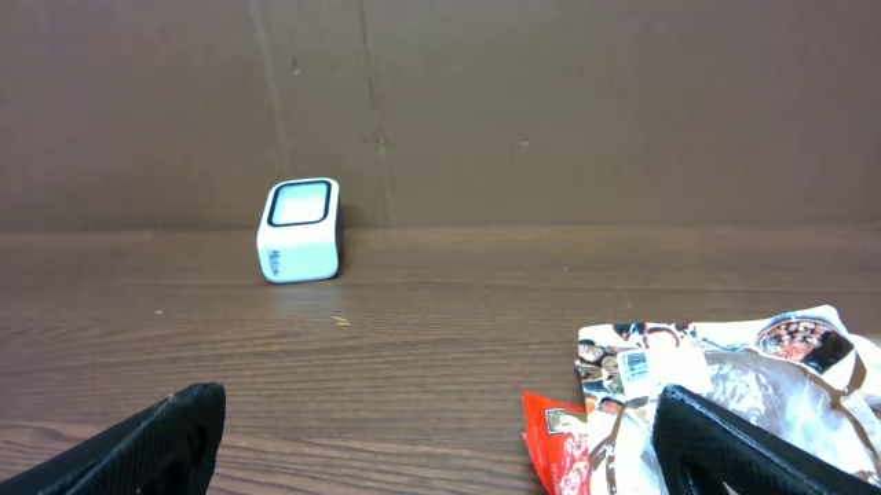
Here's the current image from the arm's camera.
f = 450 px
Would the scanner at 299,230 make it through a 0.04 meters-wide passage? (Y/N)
N.
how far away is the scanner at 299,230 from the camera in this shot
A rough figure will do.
Roughly 20 inches.
